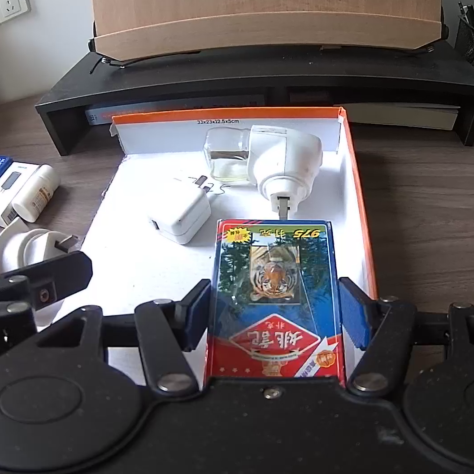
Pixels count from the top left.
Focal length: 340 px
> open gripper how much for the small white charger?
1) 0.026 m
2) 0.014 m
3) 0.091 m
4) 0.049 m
4) 0.049 m
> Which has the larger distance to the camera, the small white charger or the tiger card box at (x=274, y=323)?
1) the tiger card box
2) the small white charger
2) the small white charger
